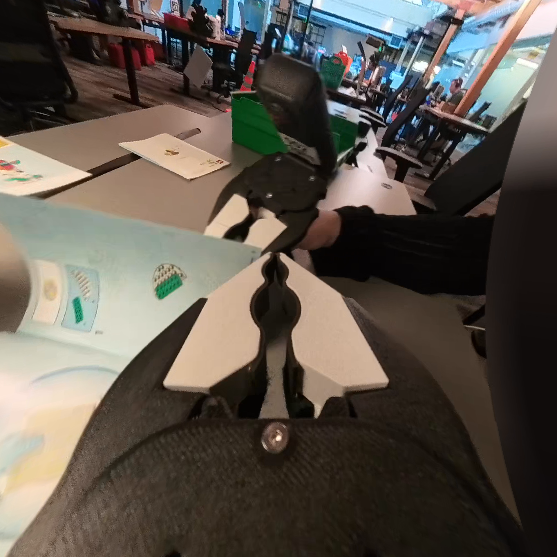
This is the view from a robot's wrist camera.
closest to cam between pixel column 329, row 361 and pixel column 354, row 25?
pixel column 329, row 361
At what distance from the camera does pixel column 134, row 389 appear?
6.3 centimetres
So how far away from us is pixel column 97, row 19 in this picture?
229.6 centimetres
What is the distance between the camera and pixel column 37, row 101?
147.5 centimetres
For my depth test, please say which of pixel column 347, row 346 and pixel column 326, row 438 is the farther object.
pixel column 347, row 346
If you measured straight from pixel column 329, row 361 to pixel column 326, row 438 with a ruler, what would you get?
2.3 centimetres
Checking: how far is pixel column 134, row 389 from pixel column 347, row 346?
6.3 centimetres
